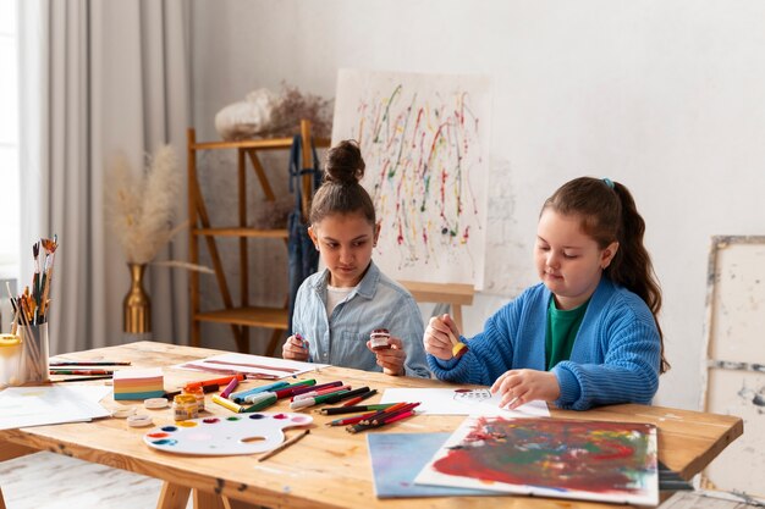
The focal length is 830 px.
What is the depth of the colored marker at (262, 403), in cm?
138.2
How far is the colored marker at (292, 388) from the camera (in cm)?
148.3
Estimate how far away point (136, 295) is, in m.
3.609
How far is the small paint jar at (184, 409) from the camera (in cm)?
132.1
